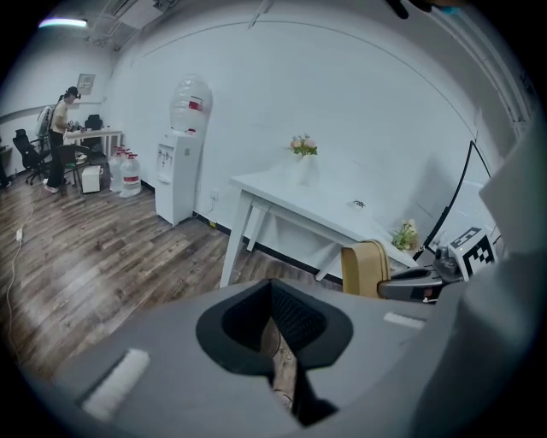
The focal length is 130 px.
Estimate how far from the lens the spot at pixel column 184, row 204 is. Approximately 1133 mm.
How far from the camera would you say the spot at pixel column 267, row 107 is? Approximately 786 mm.
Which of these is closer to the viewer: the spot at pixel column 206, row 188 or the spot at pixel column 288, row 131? The spot at pixel column 288, row 131.
